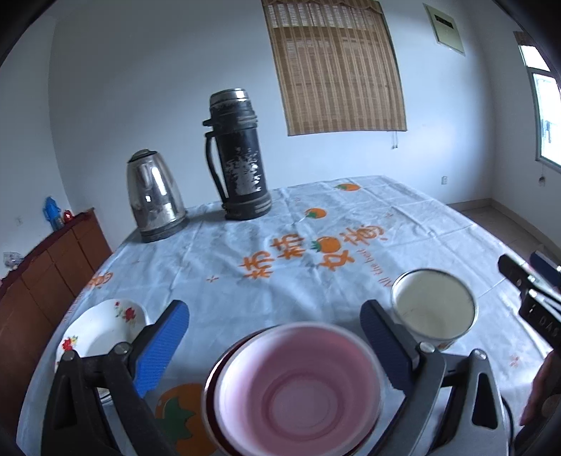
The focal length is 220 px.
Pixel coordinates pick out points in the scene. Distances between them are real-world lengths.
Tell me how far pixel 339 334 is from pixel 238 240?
1.123 feet

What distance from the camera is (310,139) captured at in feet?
5.669

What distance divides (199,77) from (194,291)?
5.887 feet

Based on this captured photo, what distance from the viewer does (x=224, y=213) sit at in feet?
2.026

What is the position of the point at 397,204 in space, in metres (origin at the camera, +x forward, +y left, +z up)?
(0.515, -0.309, 0.065)

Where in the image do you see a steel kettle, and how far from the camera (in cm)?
(153, 200), 50.6 cm

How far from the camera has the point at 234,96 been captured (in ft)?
1.426

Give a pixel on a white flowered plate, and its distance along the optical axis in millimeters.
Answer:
[102,328], 217 millimeters

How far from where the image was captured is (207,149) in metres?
0.506

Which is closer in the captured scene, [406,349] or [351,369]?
[406,349]

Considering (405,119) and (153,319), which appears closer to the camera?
(153,319)

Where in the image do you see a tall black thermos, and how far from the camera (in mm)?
[238,156], 484 mm

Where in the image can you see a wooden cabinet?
(42,279)

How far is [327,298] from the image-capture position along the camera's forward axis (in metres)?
0.272

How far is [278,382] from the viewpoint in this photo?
0.149 m

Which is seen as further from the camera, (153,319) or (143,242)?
(143,242)

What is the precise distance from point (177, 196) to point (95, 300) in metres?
0.360

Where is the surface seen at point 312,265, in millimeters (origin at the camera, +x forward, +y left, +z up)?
(342, -52, -60)

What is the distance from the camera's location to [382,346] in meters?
0.083

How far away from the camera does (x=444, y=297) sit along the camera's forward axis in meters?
0.199

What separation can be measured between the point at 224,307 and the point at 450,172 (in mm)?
2754
